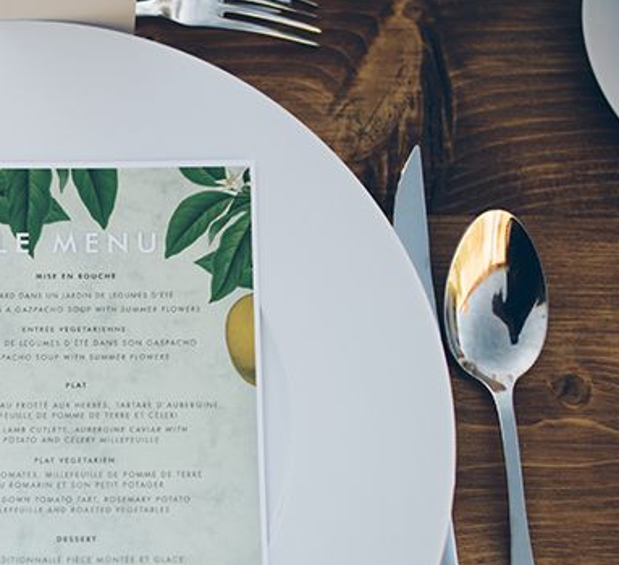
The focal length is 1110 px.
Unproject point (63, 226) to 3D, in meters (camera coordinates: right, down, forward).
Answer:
(-0.12, -0.03, 0.55)

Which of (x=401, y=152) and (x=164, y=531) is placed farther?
(x=401, y=152)

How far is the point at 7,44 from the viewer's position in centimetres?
57

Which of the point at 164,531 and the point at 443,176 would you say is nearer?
the point at 164,531

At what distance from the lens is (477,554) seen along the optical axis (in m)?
0.55

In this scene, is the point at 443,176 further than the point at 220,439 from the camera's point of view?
Yes

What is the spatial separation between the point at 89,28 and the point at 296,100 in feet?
0.41

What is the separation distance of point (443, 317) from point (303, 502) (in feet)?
0.46

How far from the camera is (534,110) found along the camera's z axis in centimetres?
65

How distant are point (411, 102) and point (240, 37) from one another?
4.1 inches

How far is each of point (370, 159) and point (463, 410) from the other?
151 mm

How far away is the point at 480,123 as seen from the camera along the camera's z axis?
2.12ft

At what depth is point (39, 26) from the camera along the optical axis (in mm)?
572

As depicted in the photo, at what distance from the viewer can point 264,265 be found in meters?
0.54

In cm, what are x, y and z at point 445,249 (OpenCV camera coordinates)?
(7, -2, 61)

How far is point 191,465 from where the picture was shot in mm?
507

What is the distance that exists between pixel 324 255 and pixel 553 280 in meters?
0.14

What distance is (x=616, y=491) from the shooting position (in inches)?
22.5

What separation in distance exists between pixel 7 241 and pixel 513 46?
1.05 ft

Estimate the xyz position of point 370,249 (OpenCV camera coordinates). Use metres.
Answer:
(0.03, -0.02, 0.54)

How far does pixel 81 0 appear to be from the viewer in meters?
0.57
